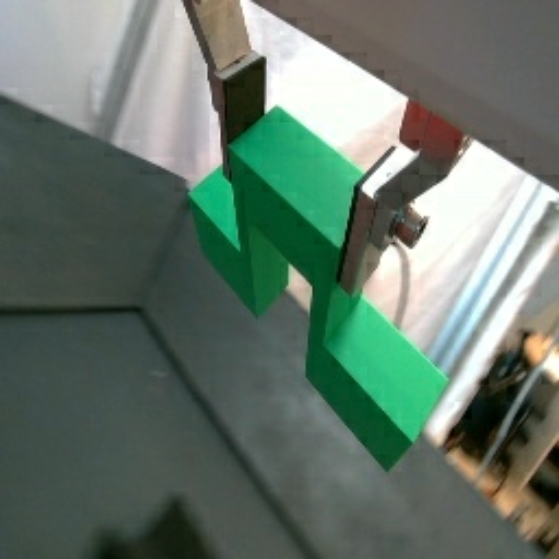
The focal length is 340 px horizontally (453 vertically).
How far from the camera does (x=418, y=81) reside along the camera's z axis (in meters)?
0.061

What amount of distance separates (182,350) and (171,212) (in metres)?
0.223

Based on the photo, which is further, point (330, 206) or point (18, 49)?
point (18, 49)

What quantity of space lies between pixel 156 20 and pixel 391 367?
1.015 meters

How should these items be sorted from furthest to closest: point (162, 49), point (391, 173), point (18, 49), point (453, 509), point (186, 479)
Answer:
point (162, 49) > point (18, 49) > point (453, 509) > point (186, 479) > point (391, 173)

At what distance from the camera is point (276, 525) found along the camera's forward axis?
43.2 centimetres

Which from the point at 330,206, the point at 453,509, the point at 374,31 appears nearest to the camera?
the point at 374,31

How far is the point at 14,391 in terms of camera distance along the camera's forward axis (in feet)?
1.156

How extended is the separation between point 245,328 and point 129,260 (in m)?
0.214

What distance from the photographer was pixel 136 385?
0.463m

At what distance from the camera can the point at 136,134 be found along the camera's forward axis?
0.958 meters

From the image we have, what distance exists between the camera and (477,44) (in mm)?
52

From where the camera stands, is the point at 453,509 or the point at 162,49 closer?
the point at 453,509

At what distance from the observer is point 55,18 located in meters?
0.818

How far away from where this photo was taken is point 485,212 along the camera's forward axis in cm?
54.3

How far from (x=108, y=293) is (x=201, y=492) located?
0.280 metres

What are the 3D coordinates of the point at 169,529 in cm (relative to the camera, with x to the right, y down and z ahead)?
(-9.9, 17.7, 32.3)

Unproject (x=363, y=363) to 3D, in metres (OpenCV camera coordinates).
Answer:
(0.040, 0.027, 0.152)

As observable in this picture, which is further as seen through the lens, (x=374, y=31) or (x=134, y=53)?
(x=134, y=53)

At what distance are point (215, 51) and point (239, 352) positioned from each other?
453 millimetres

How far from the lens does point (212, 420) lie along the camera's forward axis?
50.2cm

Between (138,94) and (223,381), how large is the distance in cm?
72.4

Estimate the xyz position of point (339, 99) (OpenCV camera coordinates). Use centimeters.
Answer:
(13.6, -28.0, 69.7)
